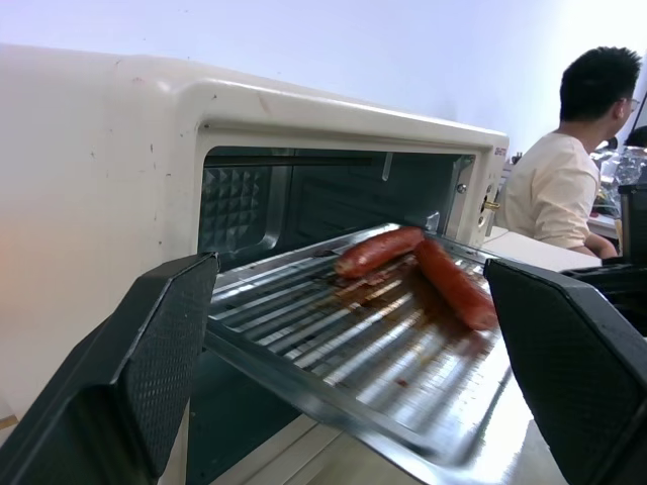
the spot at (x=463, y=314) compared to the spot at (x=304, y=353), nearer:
spot at (x=304, y=353)
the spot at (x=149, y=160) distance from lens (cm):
12
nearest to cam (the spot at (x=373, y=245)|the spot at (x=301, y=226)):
spot at (x=373, y=245)
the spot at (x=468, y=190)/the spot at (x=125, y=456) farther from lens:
spot at (x=468, y=190)
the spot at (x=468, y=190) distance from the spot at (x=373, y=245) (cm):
13
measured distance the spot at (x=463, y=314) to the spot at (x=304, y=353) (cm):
11
